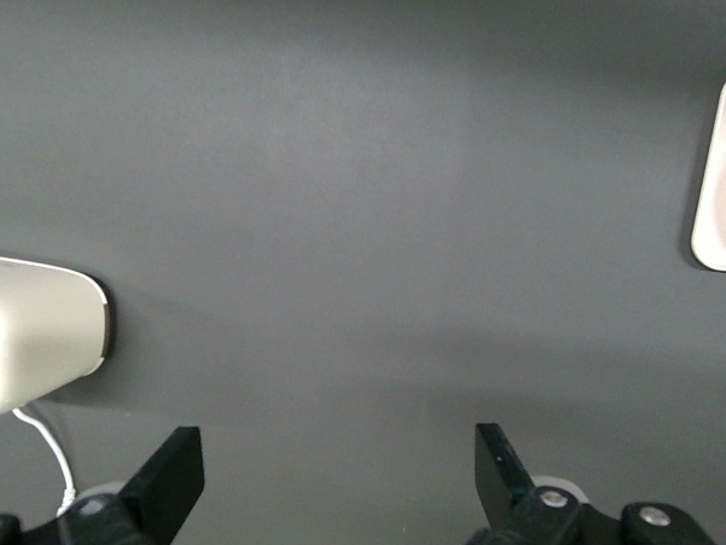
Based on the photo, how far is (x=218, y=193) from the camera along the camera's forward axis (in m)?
0.56

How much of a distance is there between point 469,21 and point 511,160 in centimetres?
15.7

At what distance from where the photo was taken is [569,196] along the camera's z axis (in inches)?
20.68

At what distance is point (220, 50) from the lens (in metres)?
0.54

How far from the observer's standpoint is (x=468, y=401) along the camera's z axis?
568 millimetres

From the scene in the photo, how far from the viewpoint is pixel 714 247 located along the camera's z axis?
1.683ft

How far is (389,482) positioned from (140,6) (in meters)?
0.64

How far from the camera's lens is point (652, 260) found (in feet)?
1.73

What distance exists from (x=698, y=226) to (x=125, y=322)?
690 mm

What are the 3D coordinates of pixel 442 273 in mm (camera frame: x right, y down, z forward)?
(94, 2, 550)

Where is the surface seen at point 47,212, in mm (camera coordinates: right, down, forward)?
(-391, -75, 582)

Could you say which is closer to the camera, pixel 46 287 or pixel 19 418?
pixel 46 287

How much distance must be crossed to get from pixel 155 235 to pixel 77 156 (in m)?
0.13

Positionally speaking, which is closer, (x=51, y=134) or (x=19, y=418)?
(x=51, y=134)

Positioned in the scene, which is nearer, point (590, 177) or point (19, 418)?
point (590, 177)

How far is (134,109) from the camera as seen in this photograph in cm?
55.6

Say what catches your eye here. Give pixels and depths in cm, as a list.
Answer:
- tray (716,201): 50.7 cm

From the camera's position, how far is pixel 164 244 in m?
0.57
